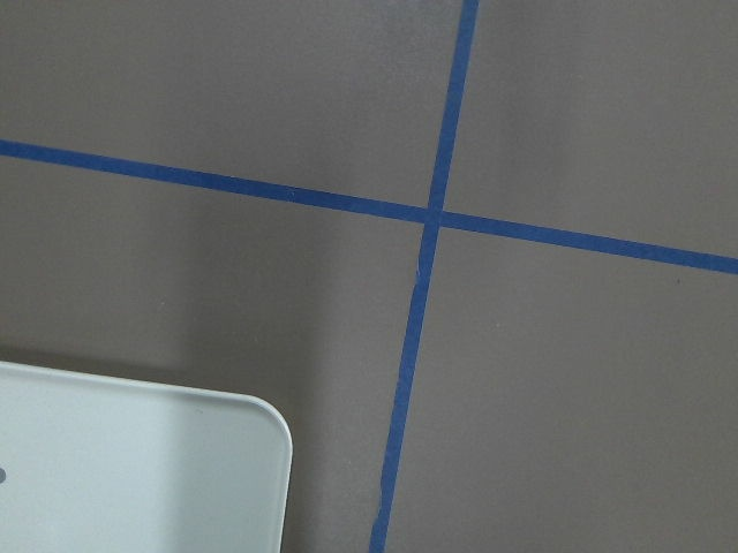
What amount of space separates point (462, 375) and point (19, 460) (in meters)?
0.30

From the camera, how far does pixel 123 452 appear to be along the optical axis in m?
0.35

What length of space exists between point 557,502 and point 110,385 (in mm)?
309

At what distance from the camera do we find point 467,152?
0.35 meters

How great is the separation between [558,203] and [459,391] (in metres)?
0.14

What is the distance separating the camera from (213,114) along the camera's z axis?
0.35 metres

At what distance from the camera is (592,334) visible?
0.35 m

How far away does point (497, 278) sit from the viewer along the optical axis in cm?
35.0

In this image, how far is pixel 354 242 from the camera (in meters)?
0.35

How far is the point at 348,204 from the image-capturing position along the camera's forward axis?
349mm

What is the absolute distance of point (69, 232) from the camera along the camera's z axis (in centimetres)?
35.1

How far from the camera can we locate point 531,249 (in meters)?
0.35

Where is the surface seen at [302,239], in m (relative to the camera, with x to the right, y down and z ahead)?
(-0.044, -0.023, 0.350)

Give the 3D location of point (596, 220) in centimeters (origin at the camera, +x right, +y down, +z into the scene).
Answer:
(14.9, -3.5, 34.8)

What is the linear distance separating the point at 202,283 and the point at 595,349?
264 mm

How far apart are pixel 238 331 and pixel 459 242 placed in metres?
0.16

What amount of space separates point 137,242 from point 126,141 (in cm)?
6.7

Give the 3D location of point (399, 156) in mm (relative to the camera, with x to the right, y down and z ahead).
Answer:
(20, -77, 347)
